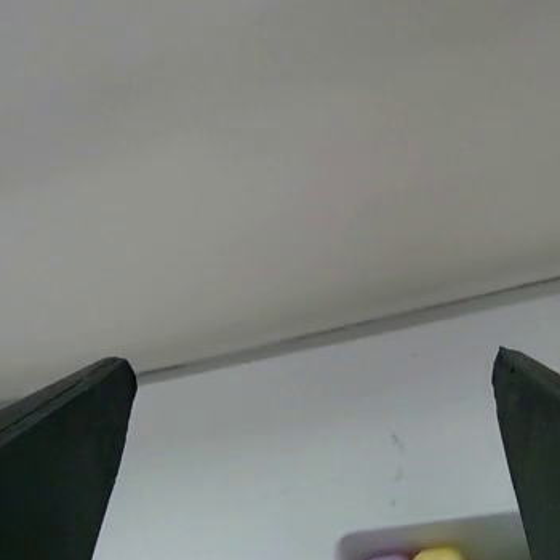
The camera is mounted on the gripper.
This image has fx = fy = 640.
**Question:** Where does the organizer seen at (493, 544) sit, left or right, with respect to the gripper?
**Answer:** Right.

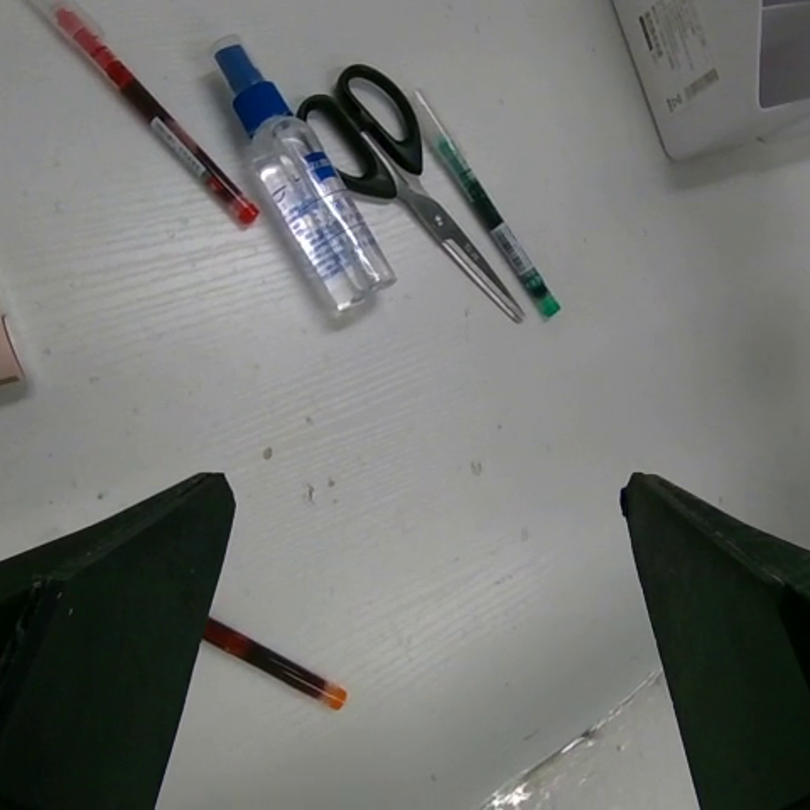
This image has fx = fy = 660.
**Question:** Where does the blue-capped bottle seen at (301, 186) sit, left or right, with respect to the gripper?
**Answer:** Left.

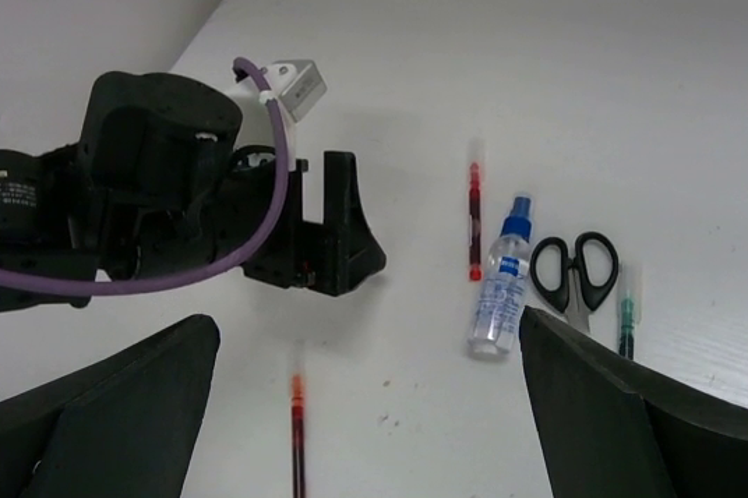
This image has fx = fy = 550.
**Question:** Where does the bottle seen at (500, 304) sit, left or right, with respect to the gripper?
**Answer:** Right.

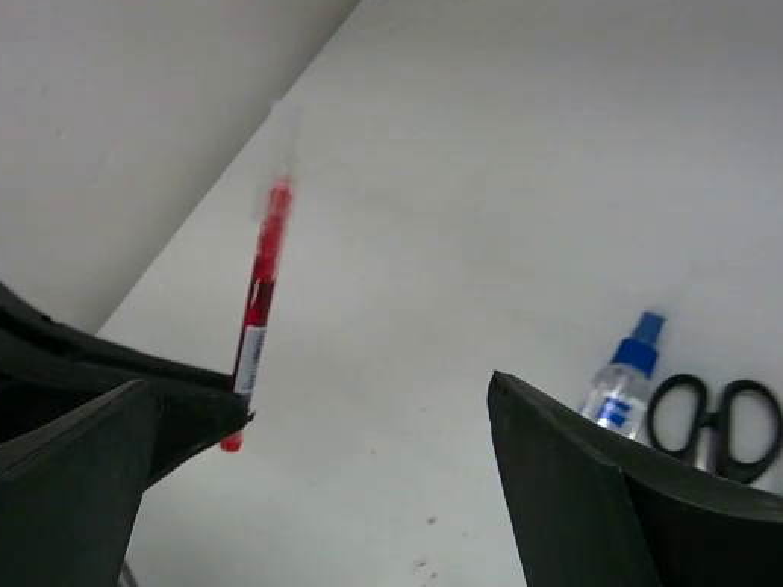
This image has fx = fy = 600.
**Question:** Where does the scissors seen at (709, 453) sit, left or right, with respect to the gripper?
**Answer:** Right.

